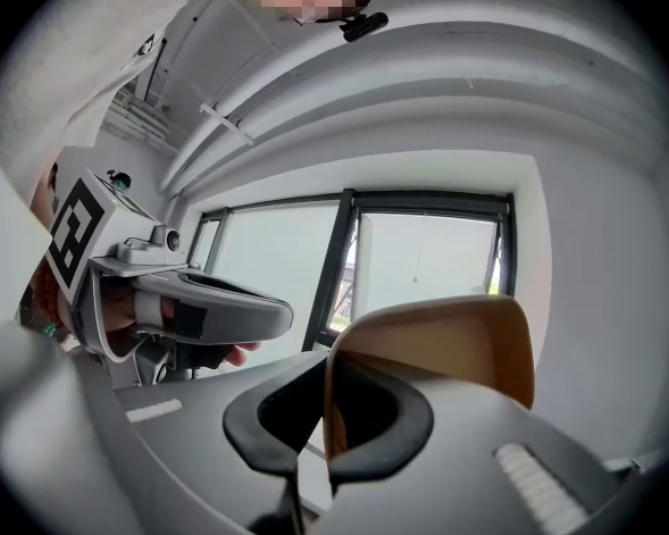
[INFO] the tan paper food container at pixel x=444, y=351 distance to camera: 5 in
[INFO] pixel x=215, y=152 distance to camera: 41 in
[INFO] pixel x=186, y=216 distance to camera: 75 in
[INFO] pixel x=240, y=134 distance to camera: 33 in
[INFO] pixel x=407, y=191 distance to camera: 33 in
